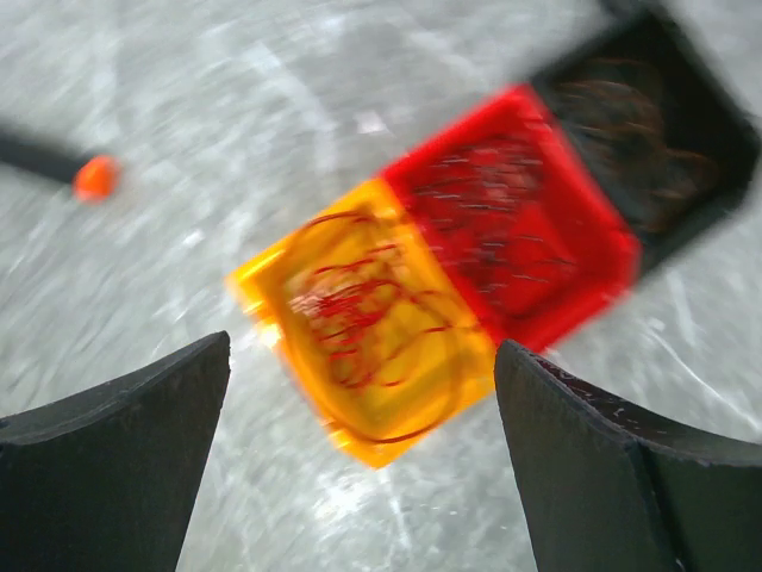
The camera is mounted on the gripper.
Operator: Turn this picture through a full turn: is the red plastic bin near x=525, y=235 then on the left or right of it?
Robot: Right.
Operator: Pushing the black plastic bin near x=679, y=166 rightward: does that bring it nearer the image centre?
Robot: No.
